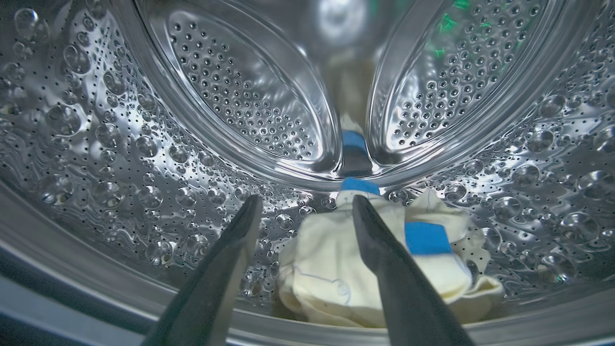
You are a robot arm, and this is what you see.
> Distance of the spot at column 121, row 334 from camera < 20cm?
Yes.
